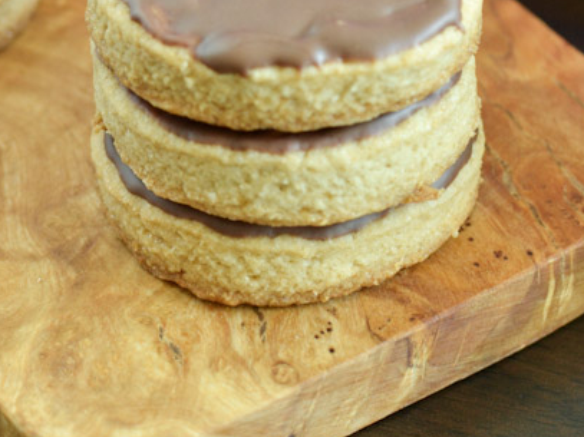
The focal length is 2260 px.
> What is the distance between the camera and the plain cookie @ <281, 248>? Answer in a sentence.
The estimated depth of the plain cookie @ <281, 248> from the camera is 41 centimetres.
